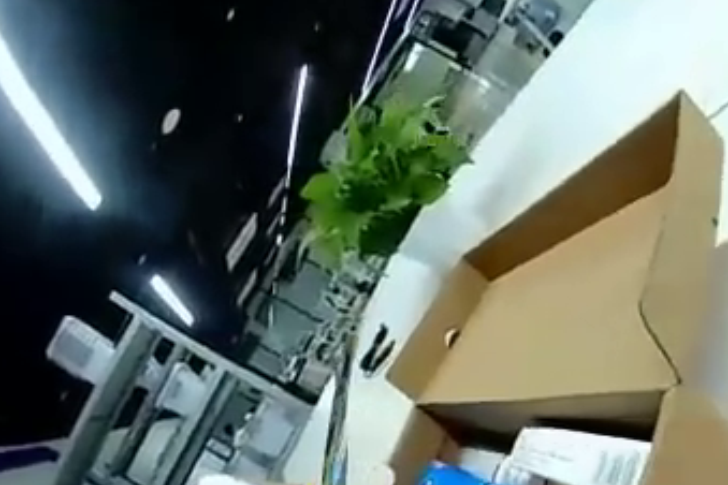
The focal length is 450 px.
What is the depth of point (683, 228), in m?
0.134
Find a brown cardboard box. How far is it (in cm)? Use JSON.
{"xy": [565, 322], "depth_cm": 23.5}
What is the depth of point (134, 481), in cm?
325.5
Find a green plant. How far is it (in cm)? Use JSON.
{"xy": [398, 162], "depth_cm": 74.3}
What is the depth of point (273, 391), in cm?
240.0
